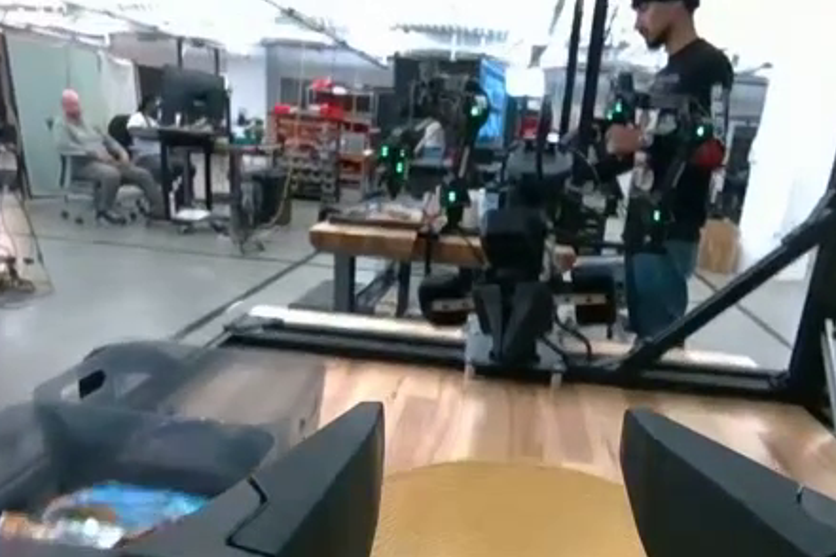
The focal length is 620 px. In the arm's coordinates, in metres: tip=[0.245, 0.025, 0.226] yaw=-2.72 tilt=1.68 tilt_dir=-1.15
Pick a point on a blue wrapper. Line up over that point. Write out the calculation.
Blue wrapper: at (116, 506)
Going straight down, the gripper lands: below the image
Offset right in the image ≈ -0.218 m
Offset up in the image ≈ 0.246 m
Image right, in the arm's axes = (cos(yaw), sin(yaw)) = (cos(-2.72), sin(-2.72)) = (-0.912, -0.409)
Image up, in the arm's axes = (-sin(yaw), cos(yaw)) = (0.409, -0.912)
Move = offset right * image right + offset up * image up = -0.218 * (-0.912, -0.409) + 0.246 * (0.409, -0.912) = (0.299, -0.135) m
Goal = tip + move = (0.245, 0.025) + (0.299, -0.135) = (0.544, -0.110) m
Length of the move = sqrt(0.299^2 + (-0.135)^2) = 0.328 m
Lined up before the move (within 0.02 m)? 0.328 >= 0.02, so no
